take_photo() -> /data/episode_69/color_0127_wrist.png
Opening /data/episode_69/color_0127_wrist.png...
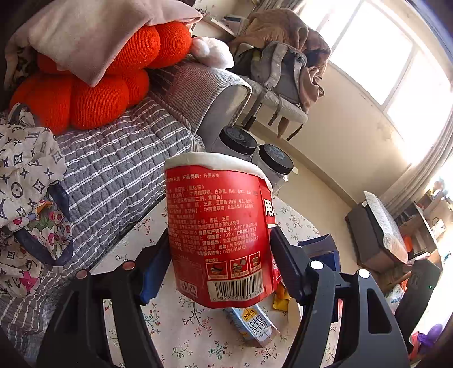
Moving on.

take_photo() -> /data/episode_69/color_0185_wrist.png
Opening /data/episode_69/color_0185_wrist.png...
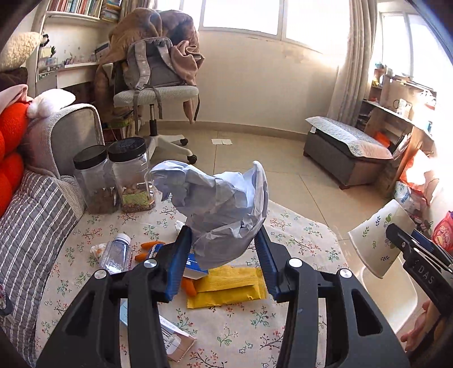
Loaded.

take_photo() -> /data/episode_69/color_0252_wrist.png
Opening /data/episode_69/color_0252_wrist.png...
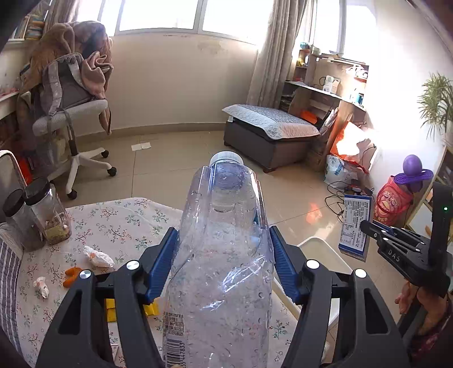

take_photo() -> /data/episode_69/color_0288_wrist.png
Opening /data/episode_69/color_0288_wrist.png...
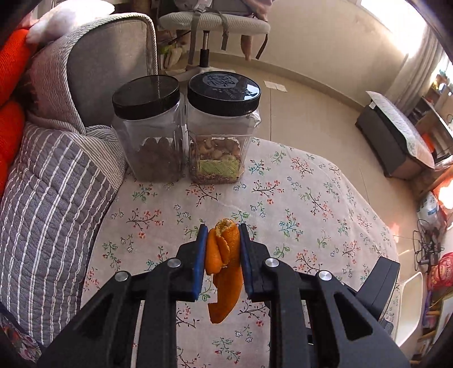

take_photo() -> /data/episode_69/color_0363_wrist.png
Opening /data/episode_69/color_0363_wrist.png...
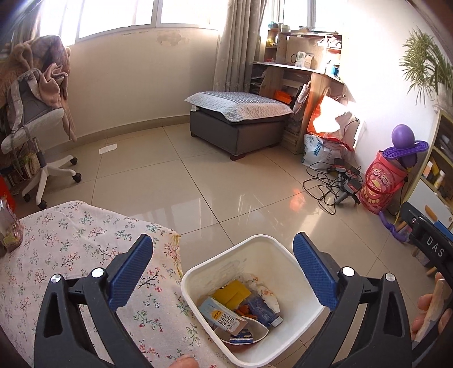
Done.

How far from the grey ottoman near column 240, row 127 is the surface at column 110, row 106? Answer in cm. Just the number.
126.6
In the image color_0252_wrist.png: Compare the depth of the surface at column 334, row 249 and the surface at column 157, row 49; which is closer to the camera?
surface at column 334, row 249
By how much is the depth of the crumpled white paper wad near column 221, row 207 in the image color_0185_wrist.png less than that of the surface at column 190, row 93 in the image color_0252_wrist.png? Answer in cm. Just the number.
143.0
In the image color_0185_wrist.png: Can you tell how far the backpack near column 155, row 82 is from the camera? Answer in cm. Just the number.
77.7
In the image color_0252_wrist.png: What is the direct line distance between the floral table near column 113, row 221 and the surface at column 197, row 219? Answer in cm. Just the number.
41.0
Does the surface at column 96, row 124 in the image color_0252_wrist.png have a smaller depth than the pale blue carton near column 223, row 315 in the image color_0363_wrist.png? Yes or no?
No.
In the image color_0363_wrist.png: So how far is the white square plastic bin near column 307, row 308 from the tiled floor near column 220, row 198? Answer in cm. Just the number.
63.1
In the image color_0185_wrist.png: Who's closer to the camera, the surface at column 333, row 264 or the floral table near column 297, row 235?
surface at column 333, row 264
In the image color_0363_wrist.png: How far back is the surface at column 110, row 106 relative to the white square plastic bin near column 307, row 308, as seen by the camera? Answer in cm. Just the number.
99.1
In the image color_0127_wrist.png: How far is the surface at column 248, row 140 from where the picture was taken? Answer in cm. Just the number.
40.0
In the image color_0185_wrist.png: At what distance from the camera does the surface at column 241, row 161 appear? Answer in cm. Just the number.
121.6
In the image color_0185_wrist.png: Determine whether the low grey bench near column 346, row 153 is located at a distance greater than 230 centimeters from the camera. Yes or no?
No.
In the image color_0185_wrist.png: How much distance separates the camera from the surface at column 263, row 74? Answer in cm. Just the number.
138.5
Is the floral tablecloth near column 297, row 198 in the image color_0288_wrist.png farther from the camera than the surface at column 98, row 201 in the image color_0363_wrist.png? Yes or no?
No.
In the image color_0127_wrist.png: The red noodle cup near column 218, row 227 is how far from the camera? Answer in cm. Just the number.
9.0
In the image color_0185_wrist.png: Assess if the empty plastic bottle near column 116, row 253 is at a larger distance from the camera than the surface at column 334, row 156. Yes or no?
No.
